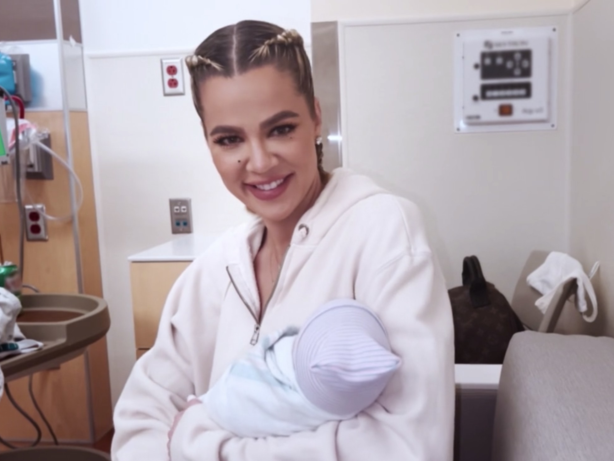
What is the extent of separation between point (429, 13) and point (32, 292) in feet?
6.15

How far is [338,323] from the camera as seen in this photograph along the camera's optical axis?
74 cm

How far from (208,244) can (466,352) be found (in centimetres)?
105

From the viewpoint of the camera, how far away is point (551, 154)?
1809mm

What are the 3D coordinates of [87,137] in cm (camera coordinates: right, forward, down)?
(-88, 250, -38)

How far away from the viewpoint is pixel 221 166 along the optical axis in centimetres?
98

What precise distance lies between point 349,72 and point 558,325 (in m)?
0.93

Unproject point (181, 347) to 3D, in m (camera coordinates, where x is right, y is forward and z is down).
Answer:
(-0.22, 1.07, 0.20)

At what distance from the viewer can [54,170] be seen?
2.44 metres

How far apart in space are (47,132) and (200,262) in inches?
62.1

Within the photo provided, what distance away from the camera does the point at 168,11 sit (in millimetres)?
2413

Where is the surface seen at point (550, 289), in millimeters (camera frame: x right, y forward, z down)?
(631, 1608, 152)

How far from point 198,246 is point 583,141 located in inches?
50.2

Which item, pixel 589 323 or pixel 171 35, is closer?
pixel 589 323

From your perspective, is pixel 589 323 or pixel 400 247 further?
pixel 589 323

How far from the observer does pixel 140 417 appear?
1014 mm

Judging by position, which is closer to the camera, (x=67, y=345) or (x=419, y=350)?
(x=419, y=350)

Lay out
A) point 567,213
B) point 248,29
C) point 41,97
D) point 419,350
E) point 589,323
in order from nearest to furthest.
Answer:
point 419,350
point 248,29
point 589,323
point 567,213
point 41,97

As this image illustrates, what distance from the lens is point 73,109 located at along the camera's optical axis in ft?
7.92

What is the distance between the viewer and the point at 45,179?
96.0 inches

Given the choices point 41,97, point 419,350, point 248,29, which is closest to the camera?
point 419,350

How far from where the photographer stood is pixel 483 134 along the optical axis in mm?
1829

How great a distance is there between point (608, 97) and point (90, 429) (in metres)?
2.22
